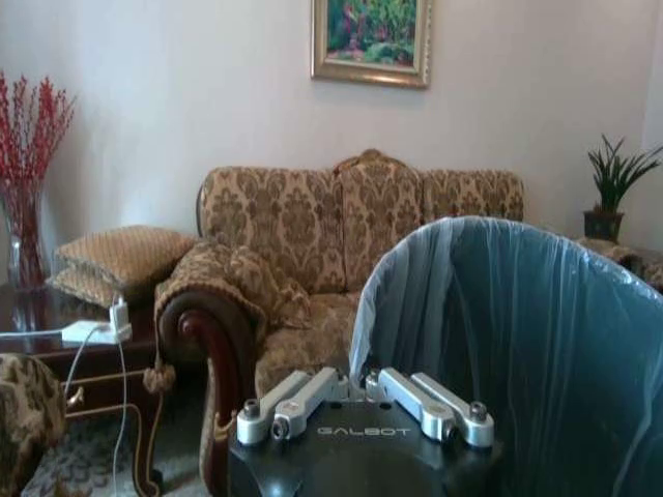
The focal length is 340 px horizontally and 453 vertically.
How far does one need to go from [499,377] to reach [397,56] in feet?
7.232

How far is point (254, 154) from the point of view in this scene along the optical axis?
200.7cm

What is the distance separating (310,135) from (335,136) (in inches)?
6.37

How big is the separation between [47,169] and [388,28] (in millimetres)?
2023

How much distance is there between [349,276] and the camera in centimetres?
190.1

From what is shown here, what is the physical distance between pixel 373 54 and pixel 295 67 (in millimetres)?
510

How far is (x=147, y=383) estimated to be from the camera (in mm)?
1114

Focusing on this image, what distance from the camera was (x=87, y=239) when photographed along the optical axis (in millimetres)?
1483

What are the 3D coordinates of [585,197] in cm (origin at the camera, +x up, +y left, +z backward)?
(33.1, -209.4, -281.3)

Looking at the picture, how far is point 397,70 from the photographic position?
86.61 inches

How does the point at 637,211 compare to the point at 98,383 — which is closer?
the point at 98,383

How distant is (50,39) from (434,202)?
213.5cm

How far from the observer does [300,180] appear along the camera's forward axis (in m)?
1.832

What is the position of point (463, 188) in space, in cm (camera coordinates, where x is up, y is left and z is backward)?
(28.8, -79.8, -211.5)

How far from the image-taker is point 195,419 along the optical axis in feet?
5.060

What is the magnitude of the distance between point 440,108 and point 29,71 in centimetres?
233.7

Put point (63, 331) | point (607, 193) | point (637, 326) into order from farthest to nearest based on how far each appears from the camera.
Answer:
point (607, 193)
point (63, 331)
point (637, 326)

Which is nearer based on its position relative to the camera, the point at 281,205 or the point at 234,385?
the point at 234,385

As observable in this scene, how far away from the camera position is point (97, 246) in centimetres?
144.8

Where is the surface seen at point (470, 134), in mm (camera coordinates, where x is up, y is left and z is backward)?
(628, -968, -2426)

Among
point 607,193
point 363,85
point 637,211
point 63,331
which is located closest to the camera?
point 63,331

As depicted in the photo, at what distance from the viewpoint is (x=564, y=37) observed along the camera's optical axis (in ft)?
8.419

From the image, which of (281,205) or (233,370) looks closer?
(233,370)
